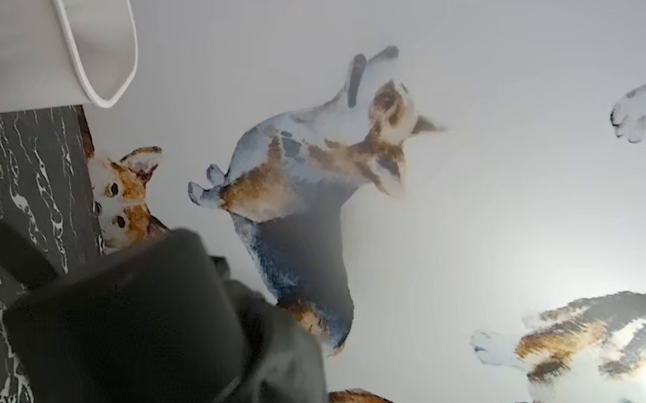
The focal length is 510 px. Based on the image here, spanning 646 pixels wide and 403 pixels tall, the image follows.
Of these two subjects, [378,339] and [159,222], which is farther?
[378,339]

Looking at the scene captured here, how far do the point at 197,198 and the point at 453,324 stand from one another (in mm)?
378

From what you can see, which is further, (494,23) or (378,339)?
(378,339)

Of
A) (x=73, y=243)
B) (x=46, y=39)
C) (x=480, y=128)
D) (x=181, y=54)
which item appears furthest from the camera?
(x=480, y=128)

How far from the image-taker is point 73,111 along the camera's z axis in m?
0.59

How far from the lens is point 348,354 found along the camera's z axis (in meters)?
0.76

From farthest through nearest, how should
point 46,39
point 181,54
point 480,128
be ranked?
point 480,128 > point 181,54 > point 46,39

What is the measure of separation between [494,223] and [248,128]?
327mm

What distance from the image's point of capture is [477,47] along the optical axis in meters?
0.68

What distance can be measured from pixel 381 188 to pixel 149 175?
12.29 inches

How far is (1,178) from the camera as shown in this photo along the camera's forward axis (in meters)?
0.42

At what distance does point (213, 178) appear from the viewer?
0.70 m

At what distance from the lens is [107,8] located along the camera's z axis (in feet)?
1.50

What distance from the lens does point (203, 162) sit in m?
0.69

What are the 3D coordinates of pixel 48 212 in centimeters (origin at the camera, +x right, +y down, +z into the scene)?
(-30.2, 1.0, 50.7)

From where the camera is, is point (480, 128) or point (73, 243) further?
point (480, 128)

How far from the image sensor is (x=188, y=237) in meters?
0.09

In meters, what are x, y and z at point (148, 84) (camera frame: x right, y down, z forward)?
(-0.237, -0.152, 0.662)

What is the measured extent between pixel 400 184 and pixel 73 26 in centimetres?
44.0

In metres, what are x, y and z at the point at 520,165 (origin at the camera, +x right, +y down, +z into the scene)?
(0.221, -0.039, 0.717)

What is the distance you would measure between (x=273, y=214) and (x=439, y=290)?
236mm

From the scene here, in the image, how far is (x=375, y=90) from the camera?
686mm

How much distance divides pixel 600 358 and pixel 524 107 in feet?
1.05
